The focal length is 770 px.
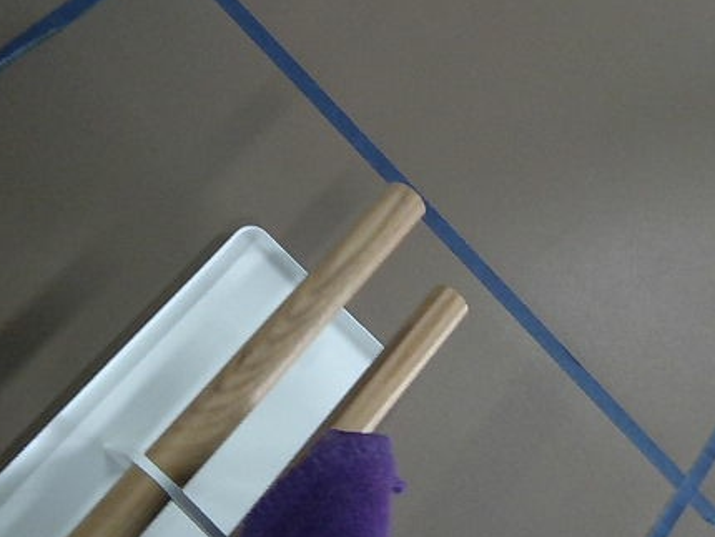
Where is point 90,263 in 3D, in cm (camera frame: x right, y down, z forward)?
(-12.4, -0.2, 35.1)

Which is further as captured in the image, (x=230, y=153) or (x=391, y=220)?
(x=230, y=153)

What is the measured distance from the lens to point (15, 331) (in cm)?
33.3

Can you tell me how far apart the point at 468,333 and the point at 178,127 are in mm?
183

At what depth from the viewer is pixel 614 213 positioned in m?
0.462

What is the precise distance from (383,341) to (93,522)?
8.25 inches

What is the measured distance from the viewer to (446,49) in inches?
17.53

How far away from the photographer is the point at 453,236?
1.384ft

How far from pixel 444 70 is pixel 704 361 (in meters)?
0.224

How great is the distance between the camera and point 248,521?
0.612ft

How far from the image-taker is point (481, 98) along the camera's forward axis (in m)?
0.447

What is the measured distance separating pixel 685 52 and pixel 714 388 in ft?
0.690

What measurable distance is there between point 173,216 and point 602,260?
0.798 ft

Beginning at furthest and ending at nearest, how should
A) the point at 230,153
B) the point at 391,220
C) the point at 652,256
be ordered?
the point at 652,256
the point at 230,153
the point at 391,220

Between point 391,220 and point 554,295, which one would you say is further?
point 554,295

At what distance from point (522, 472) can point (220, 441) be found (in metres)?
0.228

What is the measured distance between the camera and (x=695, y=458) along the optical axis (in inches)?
17.61

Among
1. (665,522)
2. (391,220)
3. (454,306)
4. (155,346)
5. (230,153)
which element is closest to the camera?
(391,220)

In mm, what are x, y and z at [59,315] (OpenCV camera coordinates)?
(-135, 21, 341)

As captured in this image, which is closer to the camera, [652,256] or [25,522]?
[25,522]

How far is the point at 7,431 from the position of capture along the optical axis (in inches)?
12.73

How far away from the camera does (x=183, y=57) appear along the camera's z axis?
0.388 meters

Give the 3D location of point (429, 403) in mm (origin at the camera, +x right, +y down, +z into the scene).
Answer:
(37, 69, 397)
